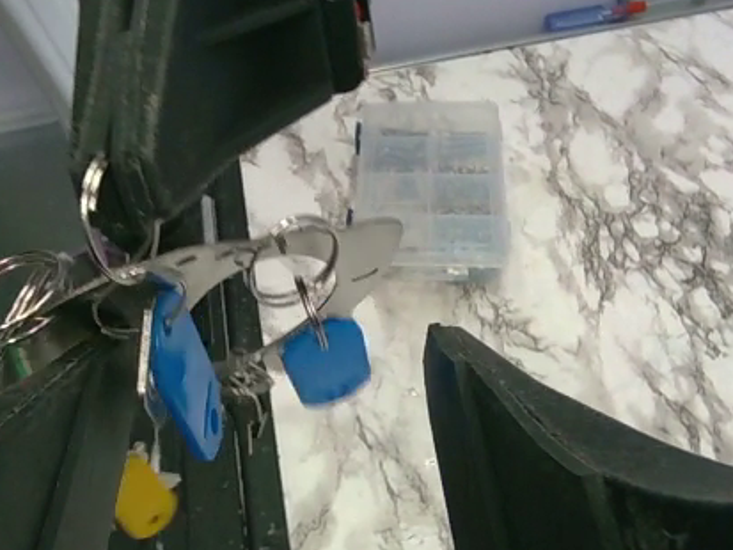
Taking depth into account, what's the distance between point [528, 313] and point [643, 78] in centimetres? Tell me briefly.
approx 34.4 cm
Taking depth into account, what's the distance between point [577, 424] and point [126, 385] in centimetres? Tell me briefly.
approx 8.7 cm
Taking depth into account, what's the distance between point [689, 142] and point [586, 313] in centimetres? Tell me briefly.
approx 24.2 cm
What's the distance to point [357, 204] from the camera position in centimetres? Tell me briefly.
The camera is 63.9 cm from point [357, 204].
